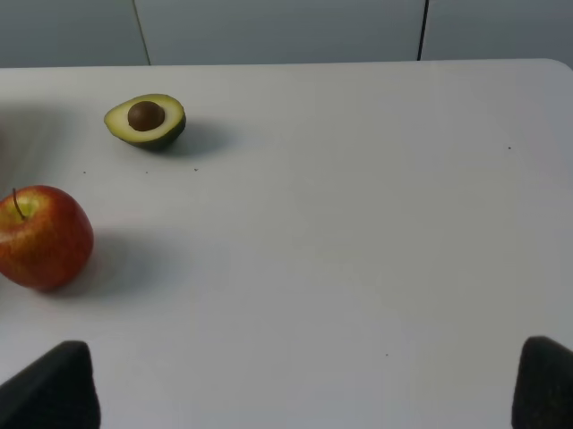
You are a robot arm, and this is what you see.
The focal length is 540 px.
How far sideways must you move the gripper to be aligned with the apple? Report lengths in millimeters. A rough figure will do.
Left 177 mm.
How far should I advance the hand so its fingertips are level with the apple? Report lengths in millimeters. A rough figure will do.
286 mm.
